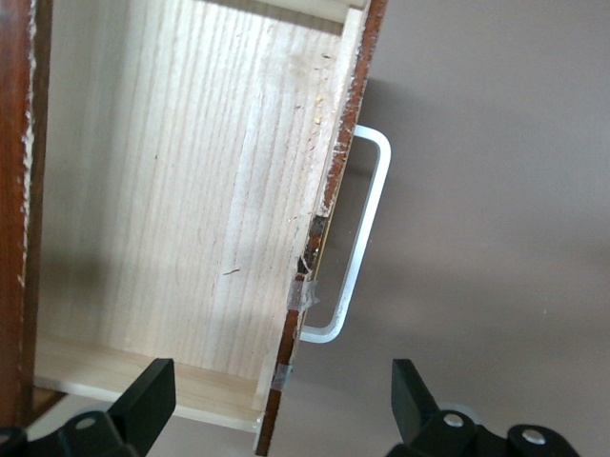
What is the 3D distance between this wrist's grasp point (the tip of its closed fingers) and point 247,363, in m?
0.169

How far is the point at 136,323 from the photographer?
1.008ft

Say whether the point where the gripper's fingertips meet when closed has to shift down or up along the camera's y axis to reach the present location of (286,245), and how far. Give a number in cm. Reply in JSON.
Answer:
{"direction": "up", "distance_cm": 5.2}

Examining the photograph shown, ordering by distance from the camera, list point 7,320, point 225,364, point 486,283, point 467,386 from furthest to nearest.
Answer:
point 467,386, point 486,283, point 225,364, point 7,320

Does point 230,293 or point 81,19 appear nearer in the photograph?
point 81,19

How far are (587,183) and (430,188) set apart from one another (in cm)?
16.1

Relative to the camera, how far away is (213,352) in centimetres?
31.7

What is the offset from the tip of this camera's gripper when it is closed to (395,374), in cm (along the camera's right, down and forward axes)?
(4.5, -0.6, -2.0)

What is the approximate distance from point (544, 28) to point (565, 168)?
0.461 feet

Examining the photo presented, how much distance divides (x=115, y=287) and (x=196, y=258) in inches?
2.79

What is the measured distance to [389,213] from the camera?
40.5 centimetres

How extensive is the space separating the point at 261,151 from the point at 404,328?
274 mm

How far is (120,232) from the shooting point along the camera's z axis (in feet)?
0.950

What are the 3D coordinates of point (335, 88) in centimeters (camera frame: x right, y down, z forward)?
(1.7, -9.1, 23.2)

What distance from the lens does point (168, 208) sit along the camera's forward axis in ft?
0.946

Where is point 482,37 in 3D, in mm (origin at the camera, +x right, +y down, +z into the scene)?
(173, -194, 363)

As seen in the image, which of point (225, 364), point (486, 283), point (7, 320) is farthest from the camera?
point (486, 283)

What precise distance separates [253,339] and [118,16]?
0.855 feet

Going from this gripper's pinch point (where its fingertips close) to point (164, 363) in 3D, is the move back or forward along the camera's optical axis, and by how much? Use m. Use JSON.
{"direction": "back", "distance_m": 0.020}

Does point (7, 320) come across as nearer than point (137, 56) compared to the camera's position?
Yes

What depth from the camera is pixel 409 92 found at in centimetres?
37.9

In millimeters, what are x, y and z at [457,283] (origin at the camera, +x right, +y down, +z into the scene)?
(168, 57, 415)

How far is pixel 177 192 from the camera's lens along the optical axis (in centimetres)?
28.6

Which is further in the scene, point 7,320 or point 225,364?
point 225,364

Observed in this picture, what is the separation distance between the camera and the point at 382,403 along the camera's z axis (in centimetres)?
45.3

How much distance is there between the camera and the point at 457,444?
0.312 feet

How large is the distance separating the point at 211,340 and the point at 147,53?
0.228 metres
